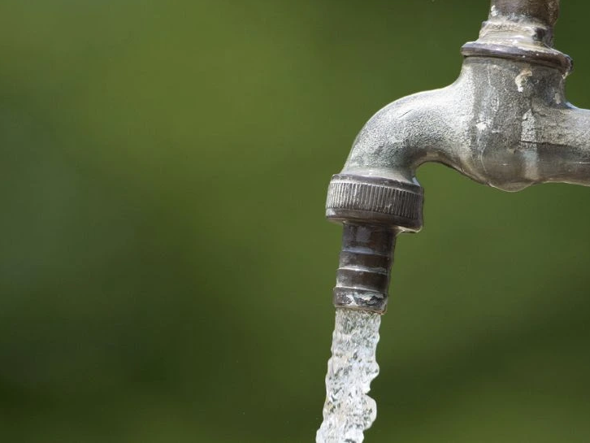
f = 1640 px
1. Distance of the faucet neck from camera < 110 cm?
Yes.
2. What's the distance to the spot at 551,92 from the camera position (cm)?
52.2 cm.
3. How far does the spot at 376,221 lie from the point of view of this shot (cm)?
51.5 cm.
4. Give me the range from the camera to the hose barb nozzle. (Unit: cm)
51.9 cm.
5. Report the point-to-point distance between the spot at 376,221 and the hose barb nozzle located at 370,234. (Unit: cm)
0.6 cm.
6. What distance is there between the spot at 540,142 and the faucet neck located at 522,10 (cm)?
4.3 cm.
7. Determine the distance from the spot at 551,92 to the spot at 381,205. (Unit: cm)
6.5 cm.
